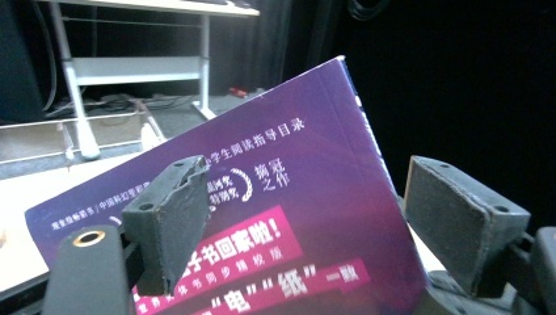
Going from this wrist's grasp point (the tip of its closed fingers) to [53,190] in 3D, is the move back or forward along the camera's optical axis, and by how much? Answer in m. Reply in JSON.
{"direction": "forward", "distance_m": 0.269}

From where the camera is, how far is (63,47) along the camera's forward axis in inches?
54.27

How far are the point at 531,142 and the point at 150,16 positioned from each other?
193.1cm

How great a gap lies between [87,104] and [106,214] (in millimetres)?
2055

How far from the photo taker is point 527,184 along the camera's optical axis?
96.7 centimetres

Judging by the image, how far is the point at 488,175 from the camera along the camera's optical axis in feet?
3.463

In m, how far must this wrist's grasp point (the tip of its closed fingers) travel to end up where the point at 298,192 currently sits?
0.015

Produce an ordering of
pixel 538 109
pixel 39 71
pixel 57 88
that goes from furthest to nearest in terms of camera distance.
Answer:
pixel 57 88 → pixel 39 71 → pixel 538 109

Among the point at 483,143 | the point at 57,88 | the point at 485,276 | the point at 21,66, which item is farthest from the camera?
the point at 57,88

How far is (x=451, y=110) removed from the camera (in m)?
1.114

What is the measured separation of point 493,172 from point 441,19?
0.614 meters

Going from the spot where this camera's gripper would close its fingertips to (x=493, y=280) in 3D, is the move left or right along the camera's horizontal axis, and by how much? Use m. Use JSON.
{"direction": "right", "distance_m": 0.045}

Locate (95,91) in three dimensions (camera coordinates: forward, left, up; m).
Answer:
(1.869, 1.212, 0.442)

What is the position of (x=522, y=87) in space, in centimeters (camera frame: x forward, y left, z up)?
(92.6, -80.4, 23.2)

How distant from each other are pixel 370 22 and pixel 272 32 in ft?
4.100

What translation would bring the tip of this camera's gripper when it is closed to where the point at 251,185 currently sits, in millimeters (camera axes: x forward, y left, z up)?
(18, 23, -6)

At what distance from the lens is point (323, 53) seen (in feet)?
4.756

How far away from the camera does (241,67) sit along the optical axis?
94.21 inches

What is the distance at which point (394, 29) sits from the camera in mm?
1247

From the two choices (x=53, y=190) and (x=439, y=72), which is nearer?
(x=53, y=190)

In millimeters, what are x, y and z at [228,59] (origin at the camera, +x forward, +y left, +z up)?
(2274, 394, 787)

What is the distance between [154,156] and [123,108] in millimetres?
2054

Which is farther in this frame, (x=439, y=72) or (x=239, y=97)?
(x=239, y=97)

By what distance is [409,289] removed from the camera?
0.358 ft

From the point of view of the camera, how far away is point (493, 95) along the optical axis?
39.08 inches

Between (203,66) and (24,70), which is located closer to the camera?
(24,70)

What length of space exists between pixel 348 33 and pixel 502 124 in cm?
81.0
